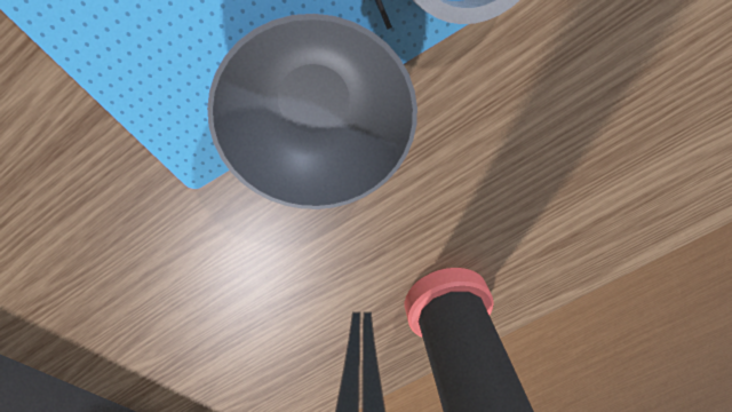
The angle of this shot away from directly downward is 36 deg.
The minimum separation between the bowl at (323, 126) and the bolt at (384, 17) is 2.0 cm.
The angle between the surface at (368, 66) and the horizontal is 45 deg.
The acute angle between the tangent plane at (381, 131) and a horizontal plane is 53 deg.
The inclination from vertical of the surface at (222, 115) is 20 deg.
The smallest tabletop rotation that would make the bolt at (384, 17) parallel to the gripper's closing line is 64 deg.
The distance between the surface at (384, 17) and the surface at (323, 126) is 8.6 cm.
